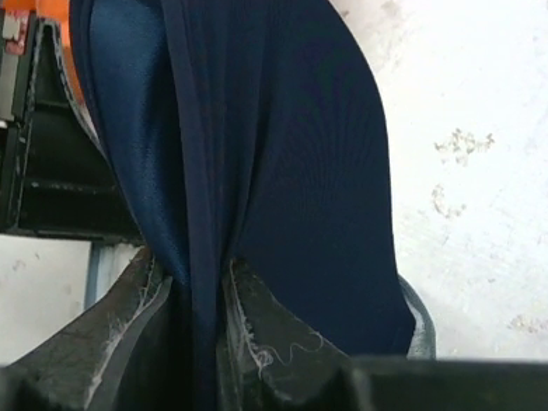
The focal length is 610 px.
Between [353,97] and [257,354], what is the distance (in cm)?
9.7

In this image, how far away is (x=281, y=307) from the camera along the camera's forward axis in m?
0.10

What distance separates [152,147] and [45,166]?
0.585 feet

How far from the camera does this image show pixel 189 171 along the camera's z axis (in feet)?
0.34

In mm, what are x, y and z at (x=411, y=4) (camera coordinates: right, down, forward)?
(108, -159, 493)

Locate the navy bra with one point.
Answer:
[244, 91]

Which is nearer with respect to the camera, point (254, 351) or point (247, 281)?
point (254, 351)

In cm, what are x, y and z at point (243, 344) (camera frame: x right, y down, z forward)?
(-0.5, 2.0, 8.8)

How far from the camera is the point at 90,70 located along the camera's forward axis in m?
0.12

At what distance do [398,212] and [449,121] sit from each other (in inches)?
3.15

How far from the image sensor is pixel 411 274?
1.278 feet

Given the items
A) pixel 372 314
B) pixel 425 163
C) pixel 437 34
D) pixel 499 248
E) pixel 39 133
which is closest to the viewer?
pixel 372 314

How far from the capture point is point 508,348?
0.36 metres

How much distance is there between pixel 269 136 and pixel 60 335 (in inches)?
2.45

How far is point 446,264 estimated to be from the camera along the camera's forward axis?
0.39 metres

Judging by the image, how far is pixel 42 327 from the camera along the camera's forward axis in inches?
15.85

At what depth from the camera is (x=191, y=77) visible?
10.4cm

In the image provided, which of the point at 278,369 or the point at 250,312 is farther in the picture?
the point at 250,312
